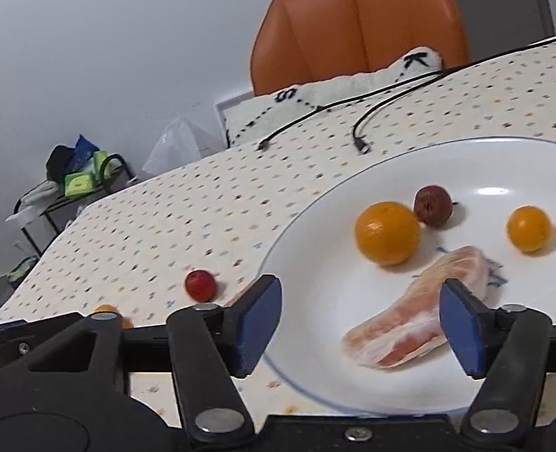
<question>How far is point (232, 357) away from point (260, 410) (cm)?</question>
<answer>15.7</answer>
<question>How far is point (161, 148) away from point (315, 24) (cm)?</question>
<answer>95.0</answer>
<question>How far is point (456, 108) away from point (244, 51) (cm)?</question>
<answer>144.9</answer>
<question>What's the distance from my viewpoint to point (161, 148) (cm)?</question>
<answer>171.6</answer>
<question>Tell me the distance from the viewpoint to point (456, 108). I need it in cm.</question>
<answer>43.5</answer>
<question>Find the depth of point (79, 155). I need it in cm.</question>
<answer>194.2</answer>
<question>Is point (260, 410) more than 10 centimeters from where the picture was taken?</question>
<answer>yes</answer>
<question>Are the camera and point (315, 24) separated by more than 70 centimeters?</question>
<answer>yes</answer>
